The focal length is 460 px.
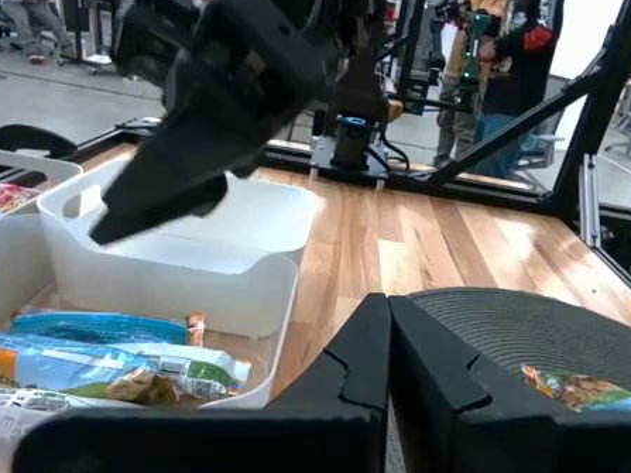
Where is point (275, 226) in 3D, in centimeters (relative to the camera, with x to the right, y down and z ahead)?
(-3.8, -1.0, 45.4)

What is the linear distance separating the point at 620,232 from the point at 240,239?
70.0 cm

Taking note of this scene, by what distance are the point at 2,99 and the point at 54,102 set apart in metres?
0.30

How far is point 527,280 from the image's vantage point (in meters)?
0.52

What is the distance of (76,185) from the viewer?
0.39 m

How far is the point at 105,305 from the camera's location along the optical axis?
352mm

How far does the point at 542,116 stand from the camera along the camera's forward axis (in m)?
0.71

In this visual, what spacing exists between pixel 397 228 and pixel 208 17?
43.1 cm

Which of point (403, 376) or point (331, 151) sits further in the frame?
point (331, 151)

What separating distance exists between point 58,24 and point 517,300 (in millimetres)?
4897

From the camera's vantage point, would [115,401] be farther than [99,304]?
No

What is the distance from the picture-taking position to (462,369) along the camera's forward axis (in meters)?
0.07

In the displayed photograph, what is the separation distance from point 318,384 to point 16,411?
0.23 m

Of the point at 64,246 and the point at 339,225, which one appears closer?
the point at 64,246

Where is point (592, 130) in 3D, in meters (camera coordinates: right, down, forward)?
(0.439, -0.168, 0.689)

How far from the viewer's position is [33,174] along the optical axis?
1.477 ft

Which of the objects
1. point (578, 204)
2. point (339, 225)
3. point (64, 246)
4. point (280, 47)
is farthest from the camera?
point (578, 204)

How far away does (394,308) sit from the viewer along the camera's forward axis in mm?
93

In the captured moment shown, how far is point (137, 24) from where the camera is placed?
273 millimetres

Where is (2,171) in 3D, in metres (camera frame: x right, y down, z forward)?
(-0.294, -0.061, 0.452)

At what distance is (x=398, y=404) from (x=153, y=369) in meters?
0.22

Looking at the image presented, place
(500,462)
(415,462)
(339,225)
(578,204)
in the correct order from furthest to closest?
(578,204)
(339,225)
(415,462)
(500,462)

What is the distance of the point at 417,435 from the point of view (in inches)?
2.94
